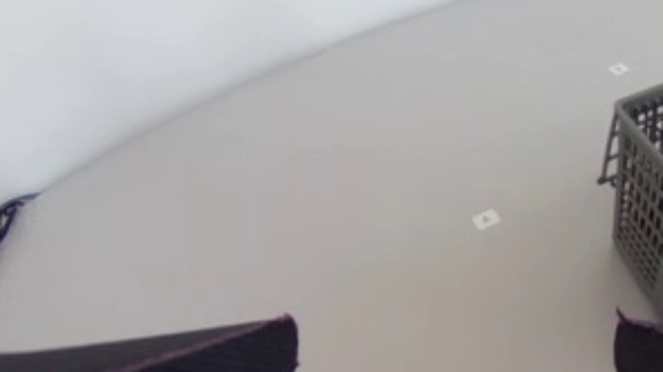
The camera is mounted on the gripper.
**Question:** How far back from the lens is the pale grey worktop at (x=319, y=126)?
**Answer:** 20.8 inches, roughly.

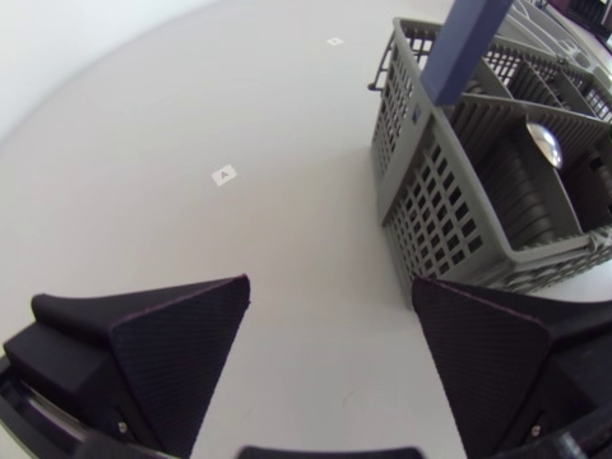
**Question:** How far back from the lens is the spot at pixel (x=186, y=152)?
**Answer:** 9.4 inches, roughly.

